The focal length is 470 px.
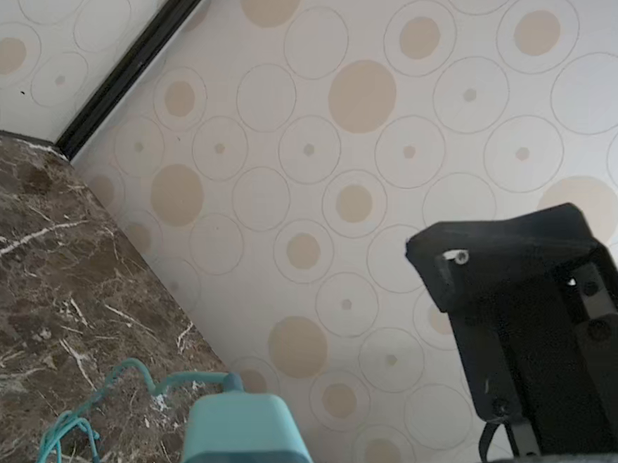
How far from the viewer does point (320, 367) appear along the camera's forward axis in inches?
31.89

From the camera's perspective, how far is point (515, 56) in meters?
0.757

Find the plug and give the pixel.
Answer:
(246, 461)

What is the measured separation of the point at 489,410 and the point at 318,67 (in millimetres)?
668

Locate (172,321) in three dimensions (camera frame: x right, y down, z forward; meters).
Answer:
(-0.217, 0.133, 0.710)

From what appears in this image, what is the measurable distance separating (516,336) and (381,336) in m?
0.585

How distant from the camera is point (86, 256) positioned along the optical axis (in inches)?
24.88

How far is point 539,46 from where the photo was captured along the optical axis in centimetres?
75.3

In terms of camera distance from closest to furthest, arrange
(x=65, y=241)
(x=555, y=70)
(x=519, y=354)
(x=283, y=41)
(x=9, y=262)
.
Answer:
(x=519, y=354) → (x=9, y=262) → (x=65, y=241) → (x=555, y=70) → (x=283, y=41)

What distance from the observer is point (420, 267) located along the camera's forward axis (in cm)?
18.5

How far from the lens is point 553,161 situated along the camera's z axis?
0.755 m

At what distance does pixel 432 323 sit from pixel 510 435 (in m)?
0.578

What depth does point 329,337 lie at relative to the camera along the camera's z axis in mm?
807

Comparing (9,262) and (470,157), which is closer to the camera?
(9,262)

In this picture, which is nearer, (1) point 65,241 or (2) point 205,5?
(1) point 65,241

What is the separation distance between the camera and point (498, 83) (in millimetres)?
762

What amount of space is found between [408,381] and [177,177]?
0.517m

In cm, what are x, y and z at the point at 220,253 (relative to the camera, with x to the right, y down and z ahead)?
(-16.3, 4.0, 83.2)
